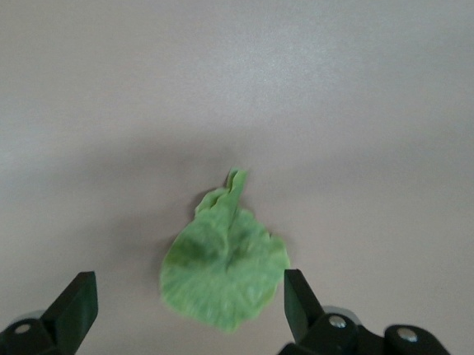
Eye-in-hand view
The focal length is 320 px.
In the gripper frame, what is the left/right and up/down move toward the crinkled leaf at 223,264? 0.022 meters right, 0.050 meters down.
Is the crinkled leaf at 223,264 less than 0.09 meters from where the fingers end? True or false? False.
